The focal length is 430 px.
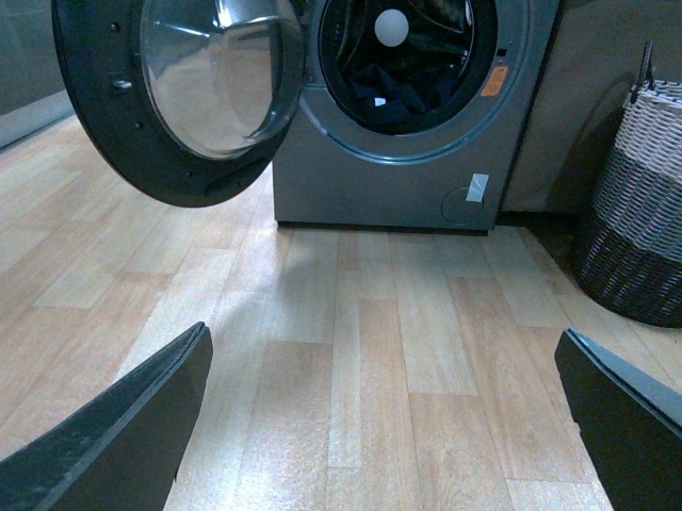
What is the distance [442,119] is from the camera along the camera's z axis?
0.96m

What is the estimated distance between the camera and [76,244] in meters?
1.05

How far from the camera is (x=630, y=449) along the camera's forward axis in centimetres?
8.0

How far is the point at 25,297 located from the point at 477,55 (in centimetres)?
107.8

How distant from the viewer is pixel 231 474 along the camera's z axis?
1.973 feet

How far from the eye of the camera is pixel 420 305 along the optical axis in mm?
942

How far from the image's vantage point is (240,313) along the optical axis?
88.3 cm

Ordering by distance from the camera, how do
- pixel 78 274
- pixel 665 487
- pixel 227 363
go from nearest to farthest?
pixel 665 487
pixel 227 363
pixel 78 274

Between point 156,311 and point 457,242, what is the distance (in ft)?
2.50

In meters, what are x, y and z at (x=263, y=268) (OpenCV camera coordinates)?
(-0.184, 0.017, 1.015)

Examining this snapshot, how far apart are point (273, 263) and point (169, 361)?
95.8 centimetres

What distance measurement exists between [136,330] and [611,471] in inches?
34.21

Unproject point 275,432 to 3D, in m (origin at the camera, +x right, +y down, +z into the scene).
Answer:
(-0.102, 0.267, 0.661)

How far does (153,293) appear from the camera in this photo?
3.010 feet

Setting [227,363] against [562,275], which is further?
[562,275]

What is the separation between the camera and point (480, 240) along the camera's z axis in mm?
1165

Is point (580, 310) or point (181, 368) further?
point (580, 310)
